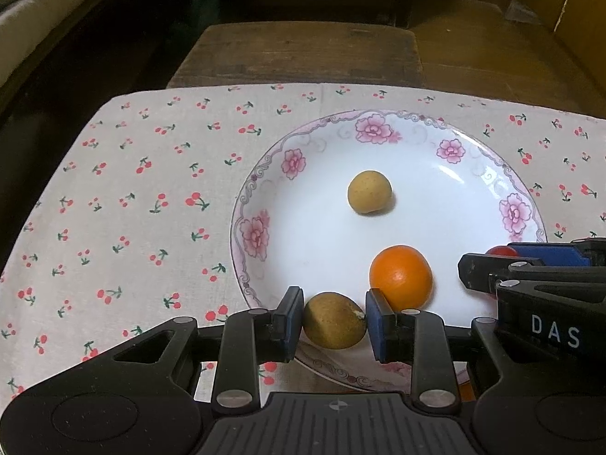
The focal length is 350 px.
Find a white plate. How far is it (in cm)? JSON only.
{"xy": [431, 137], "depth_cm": 23.8}
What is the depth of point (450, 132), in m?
0.232
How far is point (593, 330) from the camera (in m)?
0.063
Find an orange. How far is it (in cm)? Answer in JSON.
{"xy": [400, 282], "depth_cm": 16.8}
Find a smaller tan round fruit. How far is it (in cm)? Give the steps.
Pixel: (369, 198)
Edges: (347, 196), (391, 188)
Size in the image = sqrt((391 - 347)^2 + (196 - 188)^2) = 45 px
True size: about 2.7 cm
Depth = focal length * true size / size in the image = 350 * 2.7 / 45 = 21.0 cm
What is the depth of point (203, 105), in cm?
28.6
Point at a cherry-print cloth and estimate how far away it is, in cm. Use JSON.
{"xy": [123, 201], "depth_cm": 22.5}
